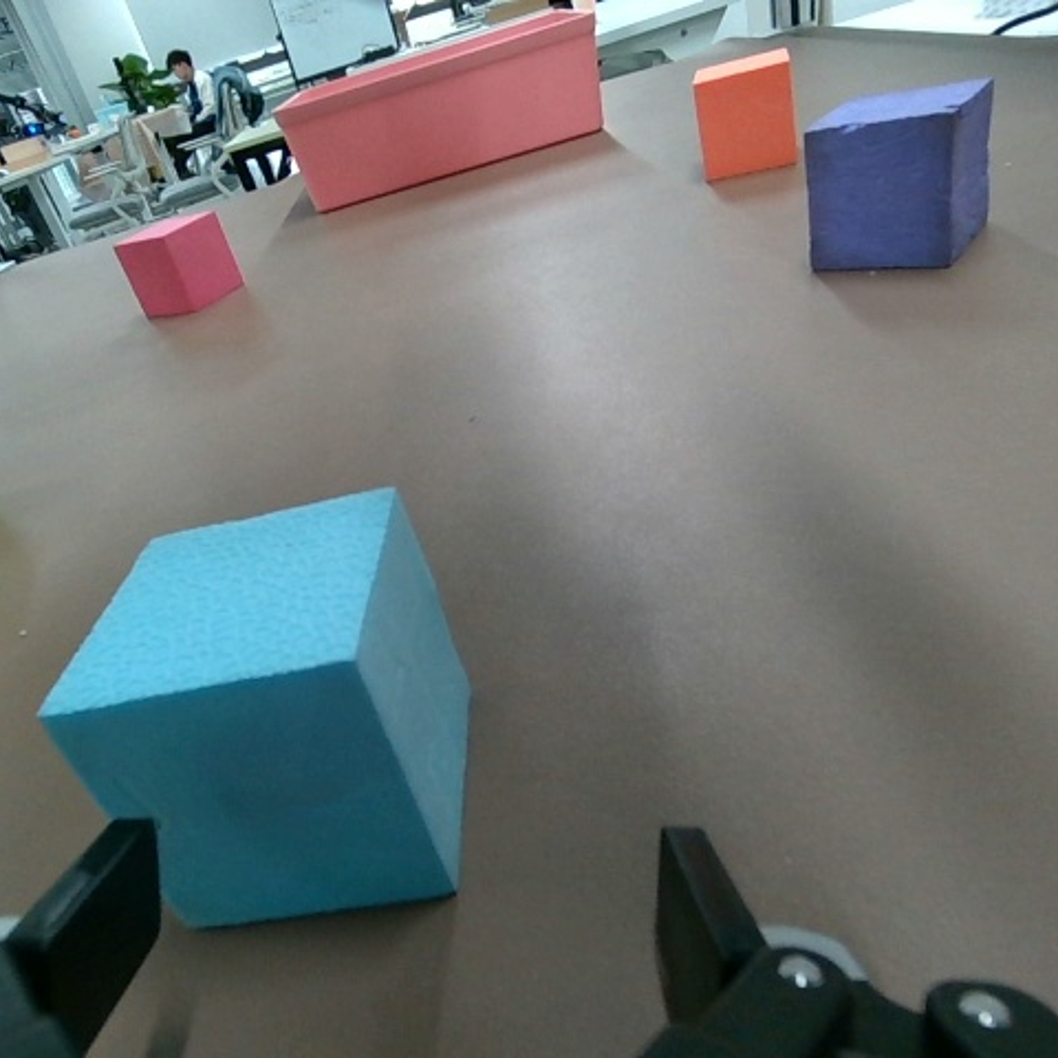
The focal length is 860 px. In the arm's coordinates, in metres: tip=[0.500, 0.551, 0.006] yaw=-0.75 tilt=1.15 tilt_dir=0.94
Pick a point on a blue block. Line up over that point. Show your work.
Blue block: pixel (263, 695)
Going straight down, the gripper lands at: (416, 842)
Error right in the picture ≈ -0.013 m
Error up in the picture ≈ -0.001 m
Picture right, in the arm's axes = (cos(yaw), sin(yaw)) = (cos(-0.75), sin(-0.75)) = (0.732, -0.682)
Picture up, in the arm's axes = (-sin(yaw), cos(yaw)) = (0.682, 0.732)
Move = error right · picture right + error up · picture up = -0.013 · (0.732, -0.682) + (-0.001) · (0.682, 0.732) = (-0.010, 0.008) m
New position = tip + move = (0.500, 0.551) + (-0.010, 0.008) = (0.490, 0.559) m
Length of the move = √((-0.010)² + 0.008²) = 0.013 m
Lined up before the move (within 0.02 m)? 0.013 < 0.02, so yes
